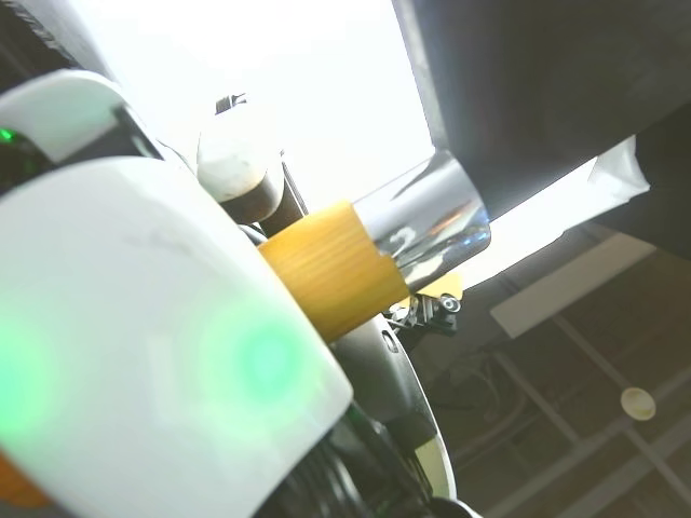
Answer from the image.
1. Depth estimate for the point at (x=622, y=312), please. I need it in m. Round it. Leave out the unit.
2.09
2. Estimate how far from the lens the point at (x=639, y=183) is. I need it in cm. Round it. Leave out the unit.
61
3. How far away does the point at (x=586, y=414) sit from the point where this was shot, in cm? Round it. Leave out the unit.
194
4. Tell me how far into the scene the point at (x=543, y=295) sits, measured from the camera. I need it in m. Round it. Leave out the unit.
2.00
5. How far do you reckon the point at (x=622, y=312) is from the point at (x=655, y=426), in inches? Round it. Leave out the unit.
26
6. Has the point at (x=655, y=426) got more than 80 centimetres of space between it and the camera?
Yes
